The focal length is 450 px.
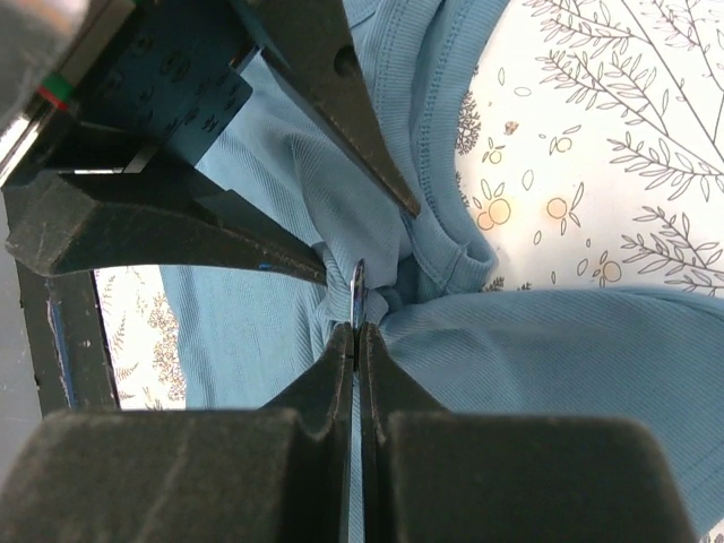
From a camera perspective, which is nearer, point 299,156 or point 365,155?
point 365,155

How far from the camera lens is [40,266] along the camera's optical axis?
9.1 cm

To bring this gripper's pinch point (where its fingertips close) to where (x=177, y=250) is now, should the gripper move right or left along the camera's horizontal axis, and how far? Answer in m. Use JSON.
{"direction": "left", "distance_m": 0.050}

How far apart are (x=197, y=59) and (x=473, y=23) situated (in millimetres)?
138

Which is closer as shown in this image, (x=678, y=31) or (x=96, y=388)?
(x=678, y=31)

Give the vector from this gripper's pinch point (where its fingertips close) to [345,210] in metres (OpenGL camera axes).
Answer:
(-0.006, 0.046, -0.037)

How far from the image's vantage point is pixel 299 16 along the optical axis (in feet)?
0.321

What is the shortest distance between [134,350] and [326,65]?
0.997 feet

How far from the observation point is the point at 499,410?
0.198m

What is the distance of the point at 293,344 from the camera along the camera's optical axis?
256mm

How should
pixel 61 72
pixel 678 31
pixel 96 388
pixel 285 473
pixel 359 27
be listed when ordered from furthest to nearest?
1. pixel 96 388
2. pixel 359 27
3. pixel 678 31
4. pixel 61 72
5. pixel 285 473

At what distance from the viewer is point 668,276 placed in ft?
0.553

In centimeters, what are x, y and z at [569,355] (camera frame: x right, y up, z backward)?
(8.5, -3.3, -18.2)

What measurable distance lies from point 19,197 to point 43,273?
1.439ft

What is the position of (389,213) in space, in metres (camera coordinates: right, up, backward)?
(0.012, 0.028, -0.198)

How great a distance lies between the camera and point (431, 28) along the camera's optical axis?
204mm

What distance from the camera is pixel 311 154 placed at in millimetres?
199

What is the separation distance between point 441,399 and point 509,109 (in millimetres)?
137

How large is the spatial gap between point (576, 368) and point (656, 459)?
165 millimetres

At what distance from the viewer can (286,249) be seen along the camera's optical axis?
157mm

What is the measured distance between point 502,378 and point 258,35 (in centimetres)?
16.4

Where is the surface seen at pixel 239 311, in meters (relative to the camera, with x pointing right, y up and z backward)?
(-0.077, -0.022, -0.279)

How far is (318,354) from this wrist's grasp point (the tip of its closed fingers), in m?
0.102

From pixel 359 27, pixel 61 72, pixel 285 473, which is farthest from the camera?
pixel 359 27

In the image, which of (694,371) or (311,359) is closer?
(694,371)

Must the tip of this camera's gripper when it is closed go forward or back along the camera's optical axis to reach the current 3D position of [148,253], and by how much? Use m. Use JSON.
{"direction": "back", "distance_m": 0.033}

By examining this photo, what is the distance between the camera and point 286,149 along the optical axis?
0.220m
